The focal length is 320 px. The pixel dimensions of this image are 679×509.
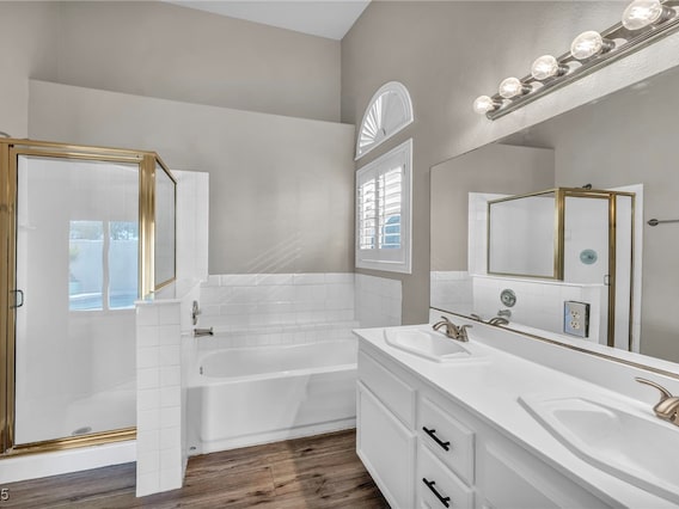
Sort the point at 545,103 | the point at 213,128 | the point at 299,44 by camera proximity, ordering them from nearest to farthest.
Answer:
the point at 545,103
the point at 213,128
the point at 299,44

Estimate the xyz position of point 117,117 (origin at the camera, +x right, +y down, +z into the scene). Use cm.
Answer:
(-180, -111, 254)

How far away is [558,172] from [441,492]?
48.2 inches

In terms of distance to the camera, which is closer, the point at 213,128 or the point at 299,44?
the point at 213,128

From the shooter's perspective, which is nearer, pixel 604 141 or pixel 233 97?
pixel 604 141

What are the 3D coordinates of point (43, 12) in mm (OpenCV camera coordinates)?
(-2285, -1866, 2386)

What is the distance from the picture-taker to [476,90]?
69.3 inches

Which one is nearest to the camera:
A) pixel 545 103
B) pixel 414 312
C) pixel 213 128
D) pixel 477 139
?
pixel 545 103

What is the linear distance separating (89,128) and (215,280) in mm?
1555

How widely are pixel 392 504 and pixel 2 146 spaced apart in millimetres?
2609

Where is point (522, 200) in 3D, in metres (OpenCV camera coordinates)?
(0.77, -0.23, 1.42)

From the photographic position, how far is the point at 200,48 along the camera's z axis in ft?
9.91

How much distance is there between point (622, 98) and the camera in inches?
43.1

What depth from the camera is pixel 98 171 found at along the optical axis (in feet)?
6.29

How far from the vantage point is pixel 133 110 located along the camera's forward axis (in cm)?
258

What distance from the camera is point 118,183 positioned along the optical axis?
6.34ft

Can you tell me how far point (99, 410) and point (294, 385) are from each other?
1276 mm

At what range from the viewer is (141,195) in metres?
1.83

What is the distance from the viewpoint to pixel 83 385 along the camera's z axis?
2018mm

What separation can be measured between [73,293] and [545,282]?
8.59ft

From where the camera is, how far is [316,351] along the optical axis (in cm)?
292

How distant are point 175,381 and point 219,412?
0.48 meters

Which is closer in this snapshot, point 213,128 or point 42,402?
point 42,402
